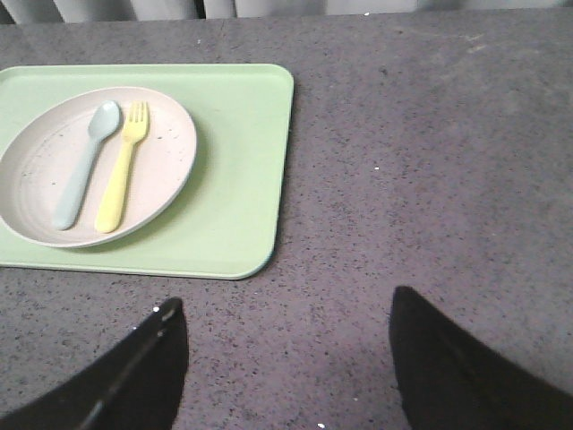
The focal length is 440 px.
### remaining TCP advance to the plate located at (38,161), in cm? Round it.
Approx. 35 cm.

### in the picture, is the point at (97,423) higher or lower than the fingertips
The point at (97,423) is lower in the picture.

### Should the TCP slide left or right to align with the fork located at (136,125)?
My answer: left.

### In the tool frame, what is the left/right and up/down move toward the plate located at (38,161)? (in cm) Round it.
Go 26 cm left and 5 cm down.

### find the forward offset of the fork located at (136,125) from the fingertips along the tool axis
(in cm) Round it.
About 37 cm.

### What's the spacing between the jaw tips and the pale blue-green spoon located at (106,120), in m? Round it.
I'd put it at 0.43 m.

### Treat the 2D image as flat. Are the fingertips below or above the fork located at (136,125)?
In the 2D image, the fingertips are below the fork located at (136,125).

